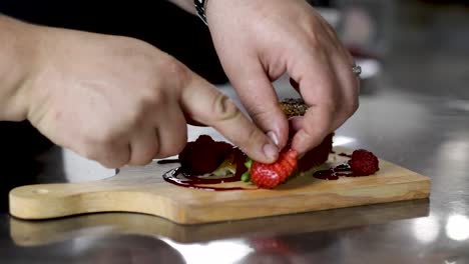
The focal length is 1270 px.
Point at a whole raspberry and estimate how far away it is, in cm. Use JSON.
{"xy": [364, 162], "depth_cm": 101.1}
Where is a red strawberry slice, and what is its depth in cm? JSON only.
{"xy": [274, 170], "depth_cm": 95.0}
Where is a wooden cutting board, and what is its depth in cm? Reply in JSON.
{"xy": [217, 202], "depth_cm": 92.1}
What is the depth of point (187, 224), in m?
0.92
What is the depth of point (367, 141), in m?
1.19
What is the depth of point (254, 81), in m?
0.98
